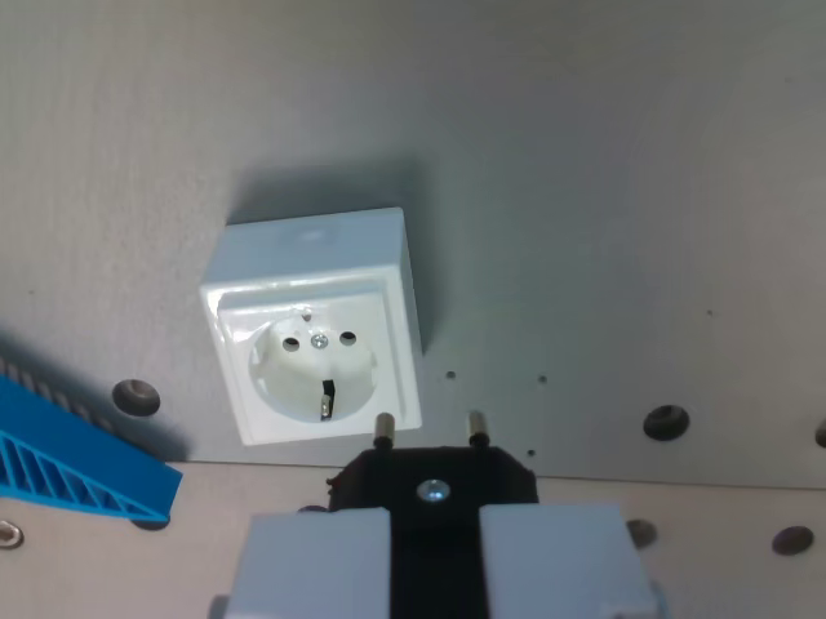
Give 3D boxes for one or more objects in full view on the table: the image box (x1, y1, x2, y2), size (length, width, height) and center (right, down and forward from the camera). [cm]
1. white power socket: [200, 209, 422, 445]; [6.2, 6.0, 5.1]; [-2.9, 0.3, 26.6] cm

